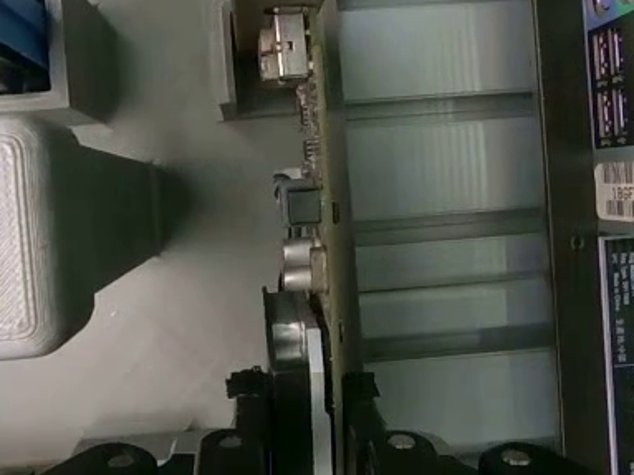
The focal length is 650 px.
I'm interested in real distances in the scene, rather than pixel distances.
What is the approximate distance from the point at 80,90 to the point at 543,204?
15.3 cm

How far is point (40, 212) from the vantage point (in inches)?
2.83

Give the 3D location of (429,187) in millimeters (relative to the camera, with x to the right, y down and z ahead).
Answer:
(38, -17, 222)

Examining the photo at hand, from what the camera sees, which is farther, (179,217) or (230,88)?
(179,217)

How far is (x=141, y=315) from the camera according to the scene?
0.697ft

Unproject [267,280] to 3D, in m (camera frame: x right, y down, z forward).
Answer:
(-0.016, 0.014, 0.216)

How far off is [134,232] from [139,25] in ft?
0.267

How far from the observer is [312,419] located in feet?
0.452

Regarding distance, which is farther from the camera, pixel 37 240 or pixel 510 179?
pixel 510 179

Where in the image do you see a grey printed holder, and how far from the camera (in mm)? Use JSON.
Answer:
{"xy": [196, 320], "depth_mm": 215}

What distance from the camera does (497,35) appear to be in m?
0.218

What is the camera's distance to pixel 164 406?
21.6cm

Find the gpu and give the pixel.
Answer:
(318,206)

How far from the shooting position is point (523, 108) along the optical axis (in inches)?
8.70

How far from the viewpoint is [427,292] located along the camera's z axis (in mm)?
225

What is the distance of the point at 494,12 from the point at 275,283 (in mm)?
116

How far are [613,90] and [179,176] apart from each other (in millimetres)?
135

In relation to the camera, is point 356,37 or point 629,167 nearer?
point 629,167

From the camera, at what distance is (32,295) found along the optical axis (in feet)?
0.235
